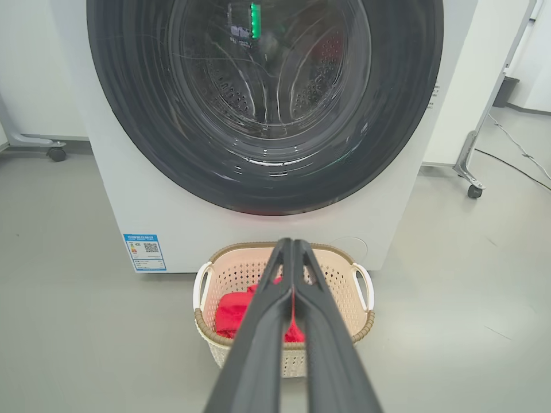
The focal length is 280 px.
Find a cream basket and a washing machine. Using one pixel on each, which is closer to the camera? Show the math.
Cream basket: at (232, 270), depth ≈ 55.7 cm
Washing machine: at (260, 102), depth ≈ 48.3 cm
Depths: 48.3 < 55.7
Closer: washing machine
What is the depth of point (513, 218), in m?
1.03
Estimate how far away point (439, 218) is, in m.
0.97
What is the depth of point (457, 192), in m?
1.15
